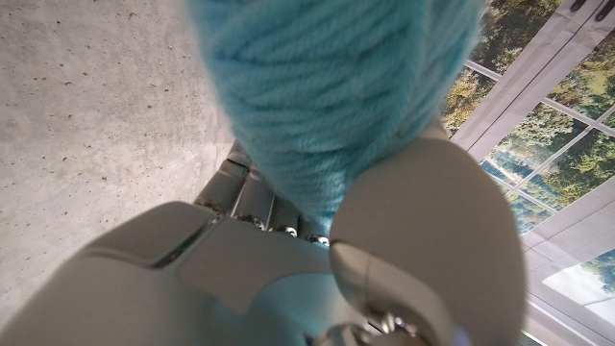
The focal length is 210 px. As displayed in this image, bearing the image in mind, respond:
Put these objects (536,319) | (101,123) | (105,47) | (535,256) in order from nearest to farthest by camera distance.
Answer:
(105,47) → (101,123) → (535,256) → (536,319)

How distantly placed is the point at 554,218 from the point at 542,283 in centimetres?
23.9

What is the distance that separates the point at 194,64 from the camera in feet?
1.918

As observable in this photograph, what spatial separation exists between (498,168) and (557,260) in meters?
0.334

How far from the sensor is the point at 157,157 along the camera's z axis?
620mm

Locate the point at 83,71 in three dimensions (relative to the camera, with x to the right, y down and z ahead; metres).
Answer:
(-0.413, -0.182, 0.387)

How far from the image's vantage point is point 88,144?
0.449 metres

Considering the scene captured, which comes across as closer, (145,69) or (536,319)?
(145,69)

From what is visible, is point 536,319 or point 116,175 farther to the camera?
point 536,319

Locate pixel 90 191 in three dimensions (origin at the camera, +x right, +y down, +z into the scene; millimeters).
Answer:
(-513, 24, 498)

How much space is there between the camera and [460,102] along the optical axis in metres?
0.568

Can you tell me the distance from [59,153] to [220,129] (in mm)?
451

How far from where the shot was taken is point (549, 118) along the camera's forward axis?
1.670 feet

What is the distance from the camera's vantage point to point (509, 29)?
0.469 m

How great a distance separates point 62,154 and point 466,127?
93.4cm

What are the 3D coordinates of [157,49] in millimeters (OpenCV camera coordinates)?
(-346, -272, 480)

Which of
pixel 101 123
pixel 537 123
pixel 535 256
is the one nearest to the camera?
pixel 101 123

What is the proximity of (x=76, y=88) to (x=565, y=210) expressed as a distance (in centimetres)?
115.5

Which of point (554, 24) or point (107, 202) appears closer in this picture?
point (554, 24)

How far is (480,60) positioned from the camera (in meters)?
0.512

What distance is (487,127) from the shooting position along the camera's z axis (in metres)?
0.568

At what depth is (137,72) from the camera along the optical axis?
46.9 cm

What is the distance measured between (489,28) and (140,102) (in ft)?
2.685
